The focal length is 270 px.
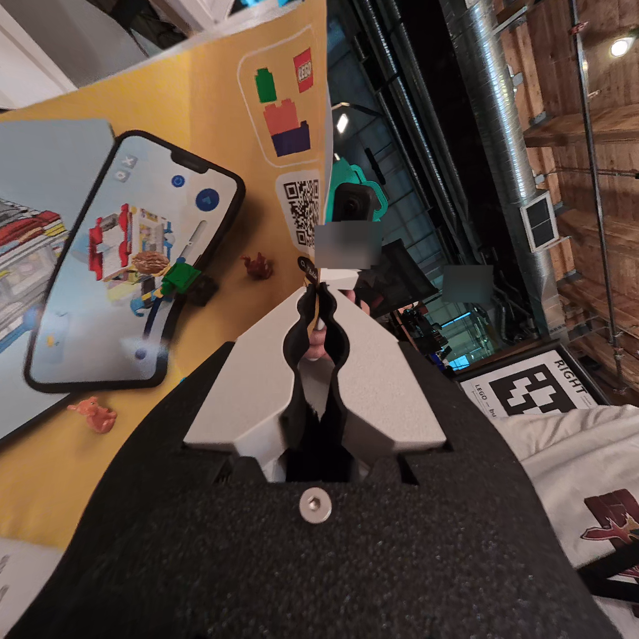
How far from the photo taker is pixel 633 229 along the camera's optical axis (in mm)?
2971

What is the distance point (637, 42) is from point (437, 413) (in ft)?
13.096

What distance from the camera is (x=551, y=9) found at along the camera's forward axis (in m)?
2.606

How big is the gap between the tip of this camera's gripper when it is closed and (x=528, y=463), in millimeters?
511

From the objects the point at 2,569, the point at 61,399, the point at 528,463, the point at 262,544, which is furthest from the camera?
the point at 528,463

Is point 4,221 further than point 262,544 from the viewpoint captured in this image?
Yes

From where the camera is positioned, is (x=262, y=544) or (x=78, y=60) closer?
(x=262, y=544)

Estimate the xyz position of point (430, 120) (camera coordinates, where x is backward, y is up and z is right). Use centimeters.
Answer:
(-486.5, 360.2, 202.0)

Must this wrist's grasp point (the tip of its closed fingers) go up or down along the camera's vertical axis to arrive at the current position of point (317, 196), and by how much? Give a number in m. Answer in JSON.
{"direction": "up", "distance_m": 0.052}

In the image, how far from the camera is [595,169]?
7.923 ft

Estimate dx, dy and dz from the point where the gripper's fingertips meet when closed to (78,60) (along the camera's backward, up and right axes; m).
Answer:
(-0.124, 0.253, -0.249)

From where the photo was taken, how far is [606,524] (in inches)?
14.00

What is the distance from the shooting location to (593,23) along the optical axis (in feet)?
7.793

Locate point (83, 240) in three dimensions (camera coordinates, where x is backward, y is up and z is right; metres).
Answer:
(-0.143, 0.042, -0.126)

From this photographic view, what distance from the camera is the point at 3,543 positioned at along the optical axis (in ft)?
0.287

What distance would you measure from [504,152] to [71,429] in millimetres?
4185

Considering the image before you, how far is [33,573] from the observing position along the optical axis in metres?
0.086

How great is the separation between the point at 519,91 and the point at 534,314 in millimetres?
3258

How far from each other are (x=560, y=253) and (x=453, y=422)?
226.44 inches

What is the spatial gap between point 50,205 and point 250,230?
10.3 centimetres

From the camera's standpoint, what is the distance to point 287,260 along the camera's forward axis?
0.162m

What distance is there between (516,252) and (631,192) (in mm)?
1241

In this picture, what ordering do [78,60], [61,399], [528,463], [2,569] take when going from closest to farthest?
[2,569] → [61,399] → [78,60] → [528,463]

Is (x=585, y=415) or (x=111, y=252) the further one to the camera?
(x=585, y=415)

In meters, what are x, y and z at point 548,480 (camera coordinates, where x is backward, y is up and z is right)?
(-0.415, -0.249, 0.354)

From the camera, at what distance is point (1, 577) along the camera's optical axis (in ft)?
0.265

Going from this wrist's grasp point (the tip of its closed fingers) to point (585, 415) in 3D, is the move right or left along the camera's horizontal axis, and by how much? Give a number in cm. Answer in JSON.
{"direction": "right", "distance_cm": 46.3}
